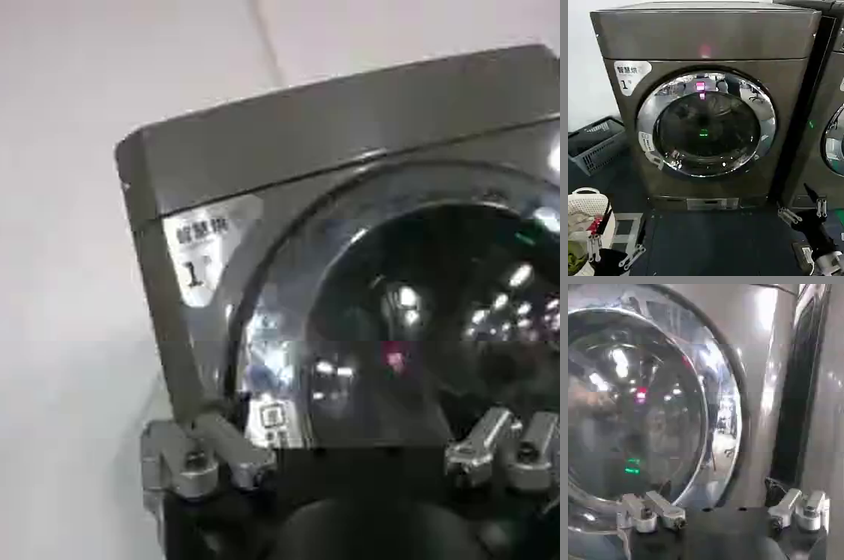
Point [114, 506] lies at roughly 1209 millimeters from the camera.
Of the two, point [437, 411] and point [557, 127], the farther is point [557, 127].
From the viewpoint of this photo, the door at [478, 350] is 624 millimeters away.
